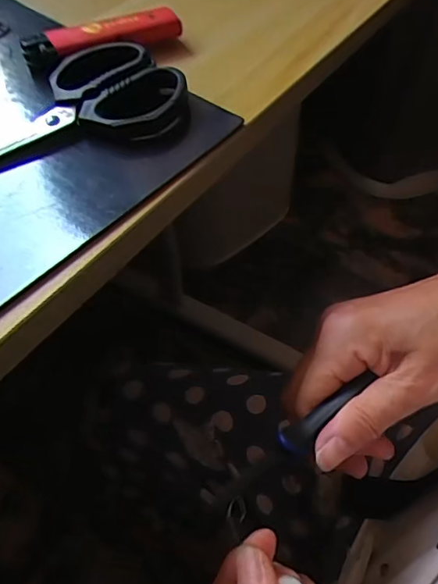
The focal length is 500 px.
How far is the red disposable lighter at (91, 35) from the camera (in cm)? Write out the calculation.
Opposite edges: (23, 56), (179, 18)
Actual size: about 7.8 cm
Apparent size = sqrt((179 - 23)^2 + (56 - 18)^2) = 161 px
Depth = focal length * actual size / apparent size = 500 * 7.8 / 161 = 24.2 cm
